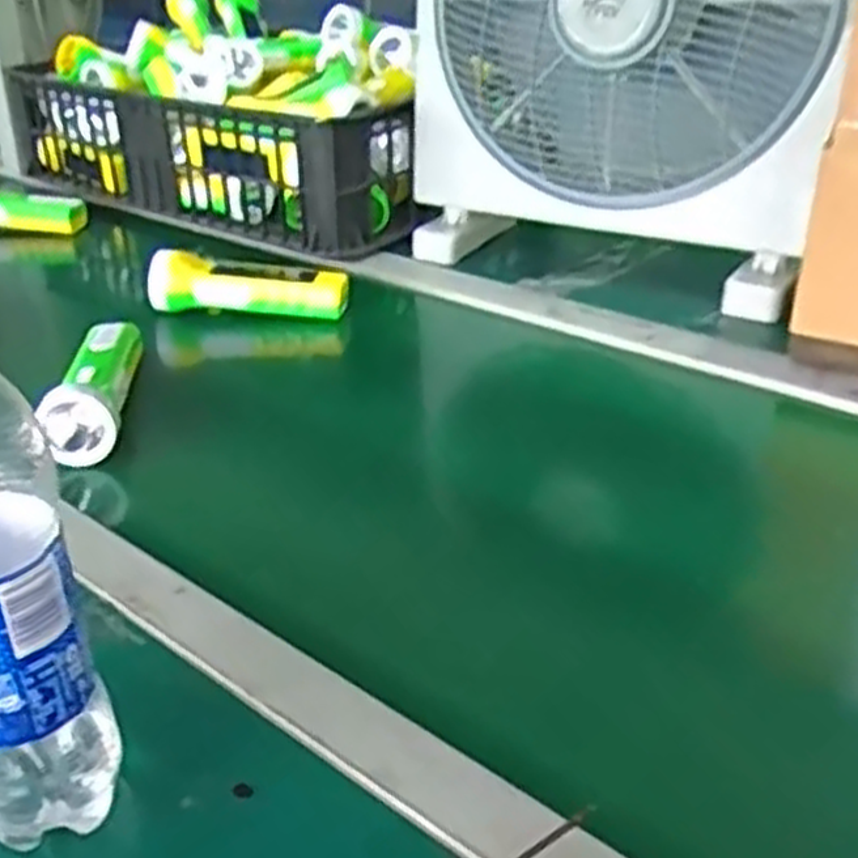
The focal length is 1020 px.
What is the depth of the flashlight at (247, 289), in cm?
88.5
